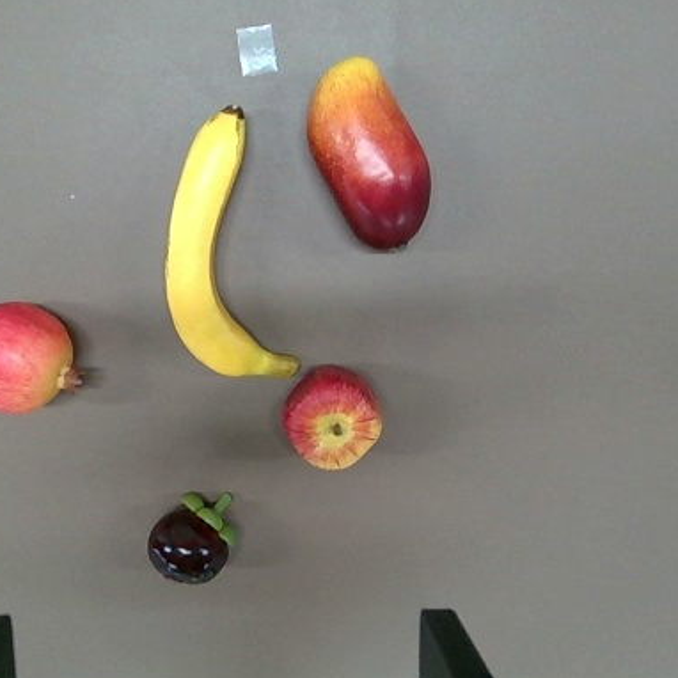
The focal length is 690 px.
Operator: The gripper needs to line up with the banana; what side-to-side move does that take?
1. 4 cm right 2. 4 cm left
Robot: 2. 4 cm left
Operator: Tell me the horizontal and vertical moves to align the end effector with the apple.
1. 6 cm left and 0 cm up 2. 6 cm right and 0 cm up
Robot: 2. 6 cm right and 0 cm up
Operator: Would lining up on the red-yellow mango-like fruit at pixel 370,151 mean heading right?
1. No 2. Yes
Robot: 2. Yes
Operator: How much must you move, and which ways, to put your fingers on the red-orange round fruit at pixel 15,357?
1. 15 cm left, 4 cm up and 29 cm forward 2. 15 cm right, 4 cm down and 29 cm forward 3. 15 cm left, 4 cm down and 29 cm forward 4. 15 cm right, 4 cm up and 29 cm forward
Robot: 1. 15 cm left, 4 cm up and 29 cm forward
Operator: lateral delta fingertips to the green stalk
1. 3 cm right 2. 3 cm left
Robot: 2. 3 cm left
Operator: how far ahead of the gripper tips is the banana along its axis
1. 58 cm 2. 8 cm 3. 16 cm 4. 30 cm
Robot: 4. 30 cm
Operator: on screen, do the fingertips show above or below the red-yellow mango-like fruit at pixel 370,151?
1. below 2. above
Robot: 1. below
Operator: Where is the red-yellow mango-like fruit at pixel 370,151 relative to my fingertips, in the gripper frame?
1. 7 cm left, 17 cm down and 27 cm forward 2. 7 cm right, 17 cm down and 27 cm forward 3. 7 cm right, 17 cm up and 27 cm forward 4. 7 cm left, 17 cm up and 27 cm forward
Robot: 3. 7 cm right, 17 cm up and 27 cm forward
